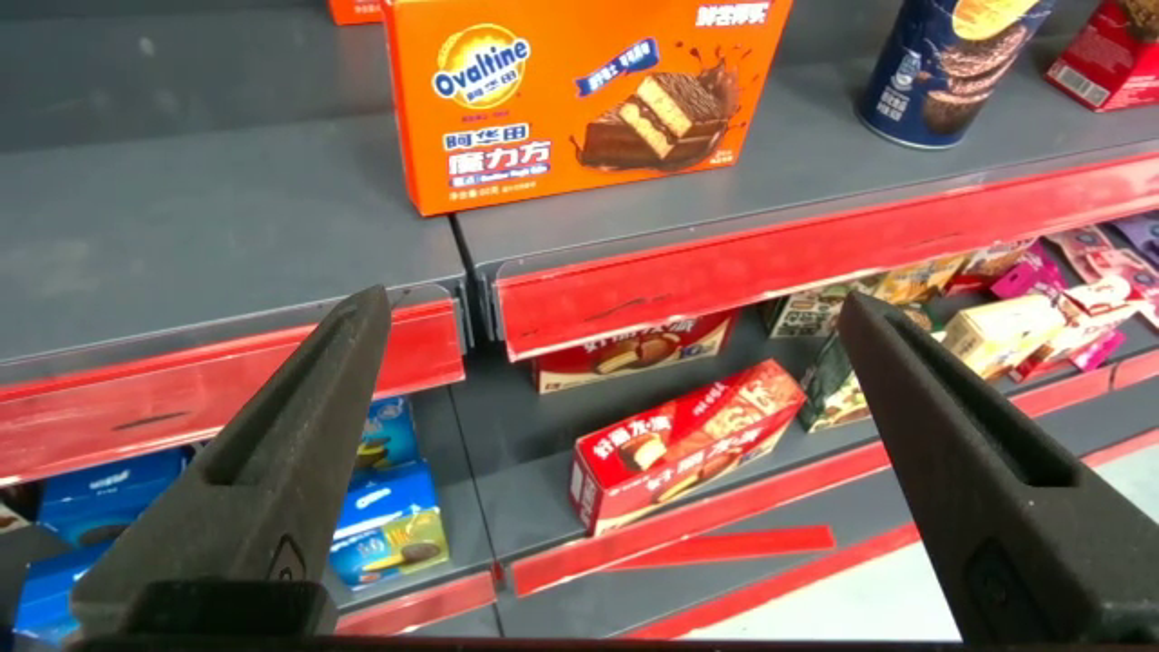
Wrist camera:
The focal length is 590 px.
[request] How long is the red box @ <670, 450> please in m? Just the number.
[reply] 0.245
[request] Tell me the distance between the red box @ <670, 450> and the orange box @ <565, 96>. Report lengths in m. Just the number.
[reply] 0.366
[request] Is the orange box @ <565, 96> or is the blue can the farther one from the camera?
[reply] blue can
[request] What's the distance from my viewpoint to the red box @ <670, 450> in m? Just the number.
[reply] 0.536
